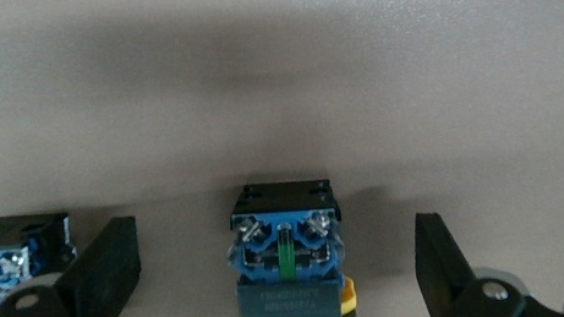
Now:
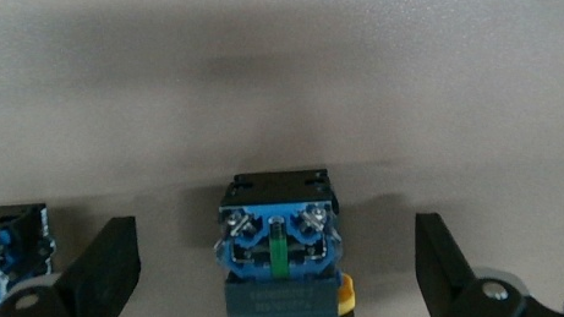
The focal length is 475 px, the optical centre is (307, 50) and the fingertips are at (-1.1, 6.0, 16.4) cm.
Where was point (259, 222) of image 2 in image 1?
[268, 228]
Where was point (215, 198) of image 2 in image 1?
[226, 206]
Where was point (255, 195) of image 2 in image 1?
[264, 203]
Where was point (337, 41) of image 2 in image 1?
[337, 61]
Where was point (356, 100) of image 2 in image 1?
[356, 115]
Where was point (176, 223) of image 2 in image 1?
[190, 229]
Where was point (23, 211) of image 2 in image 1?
[48, 219]
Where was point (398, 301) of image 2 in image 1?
[396, 295]
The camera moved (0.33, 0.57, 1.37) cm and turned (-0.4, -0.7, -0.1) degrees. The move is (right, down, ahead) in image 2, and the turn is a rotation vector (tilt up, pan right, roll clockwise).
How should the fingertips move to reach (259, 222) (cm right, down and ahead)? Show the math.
In image 1: (268, 228)
Lens distortion: small
Corrected for the turn = (268, 228) rotated by (0.4, 0.7, 0.1) degrees = (274, 224)
Shift in x = 274 - 259 = 15 px
Pixels from centre = 274 - 307 = -33 px
Depth = (focal length × move right - pixels from centre × move ahead) / shift = (475 × 0.33 - (-33) × 1.37) / 15 = (156.75 - (-45.21)) / 15 = 201.96 / 15 = 13.5 cm
Right of the camera = (x - centre x) × depth / focal length = (259 - 307) × 13.5 / 475 = -1.4 cm
Down from the camera = (y - centre y) × depth / focal length = (222 - 50) × 13.5 / 475 = 4.9 cm
Offset = (right, down, depth) - fingertips = (-1.4, 4.9, 13.5) - (-1.1, 6.0, 16.4) = (-0.3, -1.1, -2.9) cm
Between the fingers? maybe
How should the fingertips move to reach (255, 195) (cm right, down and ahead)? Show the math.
In image 1: (264, 203)
Lens distortion: small
Corrected for the turn = (264, 203) rotated by (0.4, 0.7, 0.1) degrees = (270, 199)
Shift in x = 270 - 255 = 15 px
Pixels from centre = 270 - 307 = -37 px
Depth = (focal length × move right - pixels from centre × move ahead) / shift = (475 × 0.33 - (-37) × 1.37) / 15 = (156.75 - (-50.69)) / 15 = 207.44 / 15 = 13.8 cm
Right of the camera = (x - centre x) × depth / focal length = (255 - 307) × 13.8 / 475 = -1.5 cm
Down from the camera = (y - centre y) × depth / focal length = (195 - 50) × 13.8 / 475 = 4.2 cm
Offset = (right, down, depth) - fingertips = (-1.5, 4.2, 13.8) - (-1.1, 6.0, 16.4) = (-0.4, -1.8, -2.6) cm
Between the fingers? no
